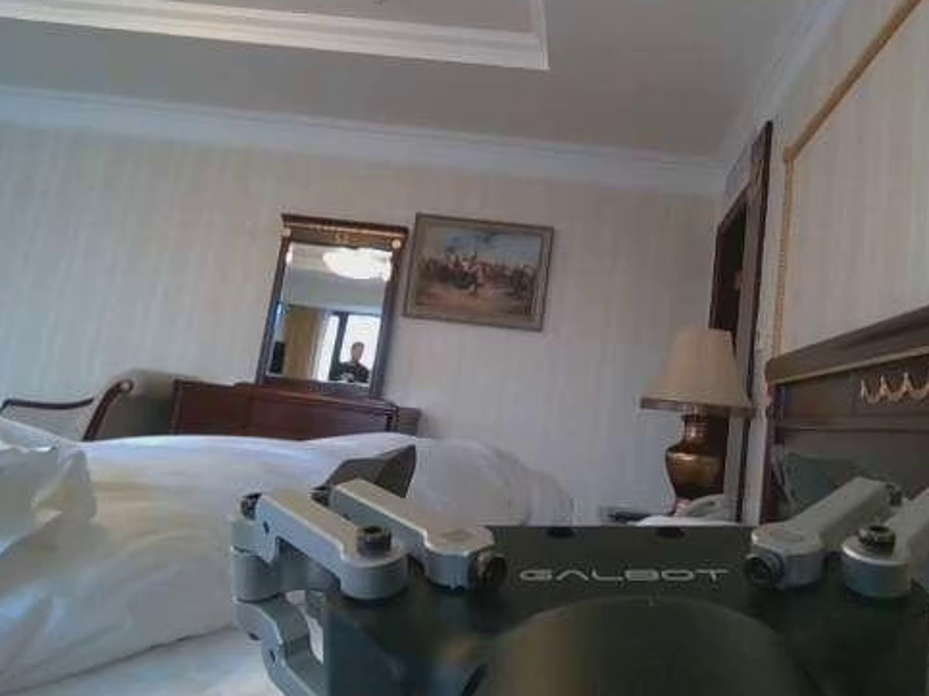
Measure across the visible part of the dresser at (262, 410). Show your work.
Physical size ≈ 121.4 cm
Edges: (174, 406), (418, 418)
Size in pixels = √((418 − 174)² + (418 − 406)²) = 244 px
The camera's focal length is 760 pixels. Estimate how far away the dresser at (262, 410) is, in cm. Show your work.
Depth = focal length × physical size ÷ size in pixels = 760 × 121.4 ÷ 244 = 378.1 cm
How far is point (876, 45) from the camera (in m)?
1.936
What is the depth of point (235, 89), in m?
4.151
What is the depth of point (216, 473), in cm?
119.0
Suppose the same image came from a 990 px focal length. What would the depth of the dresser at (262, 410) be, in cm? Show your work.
Depth = focal length × physical size ÷ size in pixels = 990 × 121.4 ÷ 244 = 492.6 cm
